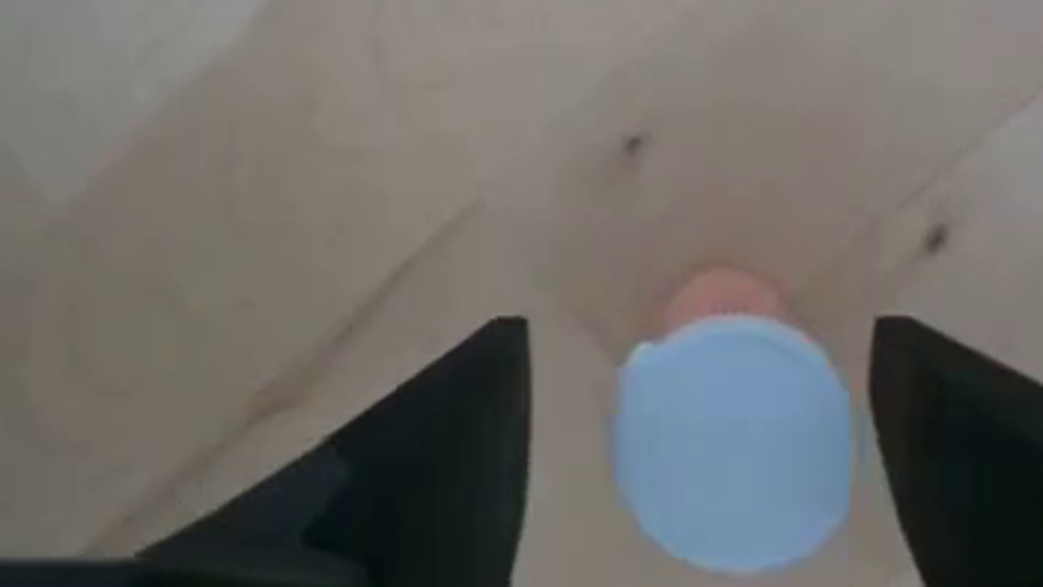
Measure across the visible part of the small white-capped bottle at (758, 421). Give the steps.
Actual size ≈ 2.4 cm
Opposite edges: (615, 421), (850, 421)
Size in the image = 850 - 615 = 235 px
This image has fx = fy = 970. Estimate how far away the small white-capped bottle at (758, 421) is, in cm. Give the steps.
Depth = focal length · actual size / size in the image = 970 · 2.4 / 235 = 9.9 cm
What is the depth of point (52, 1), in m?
0.166
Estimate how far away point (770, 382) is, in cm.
9.9
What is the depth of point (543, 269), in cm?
16.1
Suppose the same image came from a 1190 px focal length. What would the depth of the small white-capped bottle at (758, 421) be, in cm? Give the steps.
Depth = focal length · actual size / size in the image = 1190 · 2.4 / 235 = 12.2 cm
